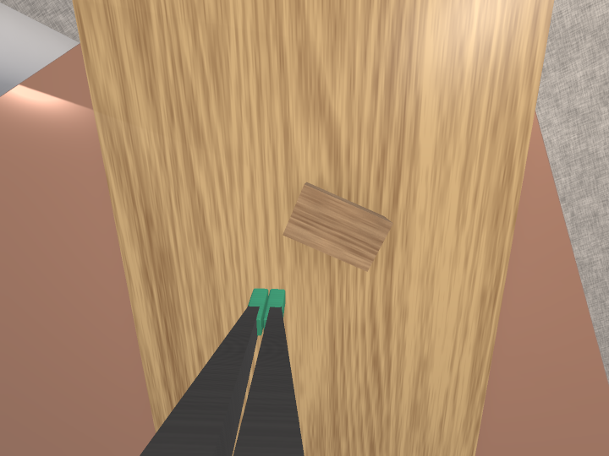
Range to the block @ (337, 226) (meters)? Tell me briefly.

The block @ (337, 226) has a depth from the camera of 0.184 meters.

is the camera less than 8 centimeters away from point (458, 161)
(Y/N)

N.

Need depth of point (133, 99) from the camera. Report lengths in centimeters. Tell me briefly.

In this image, the depth of point (133, 99) is roughly 20.1 centimeters.

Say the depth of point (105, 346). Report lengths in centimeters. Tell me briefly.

The depth of point (105, 346) is 26.0 centimeters.

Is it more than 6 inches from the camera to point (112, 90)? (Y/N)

Y.

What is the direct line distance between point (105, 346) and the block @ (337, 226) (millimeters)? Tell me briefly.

The direct distance between point (105, 346) and the block @ (337, 226) works out to 267 millimeters.

